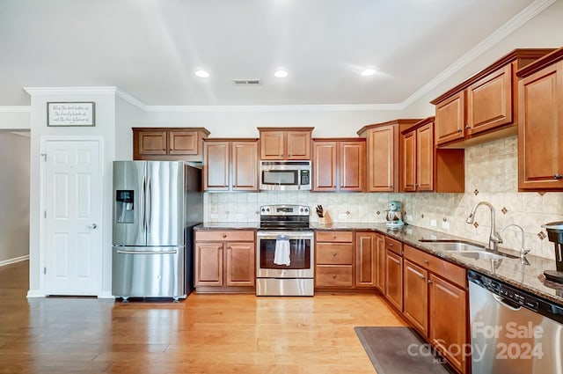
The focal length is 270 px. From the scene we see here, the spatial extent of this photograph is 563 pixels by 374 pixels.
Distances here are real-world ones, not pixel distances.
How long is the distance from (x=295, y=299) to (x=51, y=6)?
3886 millimetres

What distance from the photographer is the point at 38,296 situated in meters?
3.70

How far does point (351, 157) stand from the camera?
418 cm

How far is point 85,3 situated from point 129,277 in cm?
307

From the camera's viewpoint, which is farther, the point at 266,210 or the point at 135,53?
the point at 266,210

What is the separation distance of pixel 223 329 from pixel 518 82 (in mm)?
3317

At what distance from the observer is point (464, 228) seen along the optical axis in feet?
9.58

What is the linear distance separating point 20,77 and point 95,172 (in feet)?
4.67

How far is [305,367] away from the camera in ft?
7.41

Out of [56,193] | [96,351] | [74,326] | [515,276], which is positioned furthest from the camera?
[56,193]

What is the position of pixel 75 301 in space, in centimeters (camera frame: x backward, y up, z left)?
(-357, -152, 275)

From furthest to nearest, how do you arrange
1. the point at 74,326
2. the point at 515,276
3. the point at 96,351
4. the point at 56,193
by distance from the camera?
1. the point at 56,193
2. the point at 74,326
3. the point at 96,351
4. the point at 515,276

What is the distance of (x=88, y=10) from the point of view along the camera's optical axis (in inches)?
83.7

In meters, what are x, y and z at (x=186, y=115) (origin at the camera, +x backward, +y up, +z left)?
(-4.55, 1.21, 1.61)

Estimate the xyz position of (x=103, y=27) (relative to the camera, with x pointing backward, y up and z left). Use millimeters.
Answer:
(-2352, 1397, 1563)

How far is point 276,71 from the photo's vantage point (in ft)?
10.5

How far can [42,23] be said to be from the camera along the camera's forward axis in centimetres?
230

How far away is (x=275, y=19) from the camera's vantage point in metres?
2.24

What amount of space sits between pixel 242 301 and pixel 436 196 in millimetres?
2900

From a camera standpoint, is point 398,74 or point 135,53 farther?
point 398,74

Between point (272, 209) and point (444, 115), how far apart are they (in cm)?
269

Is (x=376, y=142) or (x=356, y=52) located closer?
(x=356, y=52)

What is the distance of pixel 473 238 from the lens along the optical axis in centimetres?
277
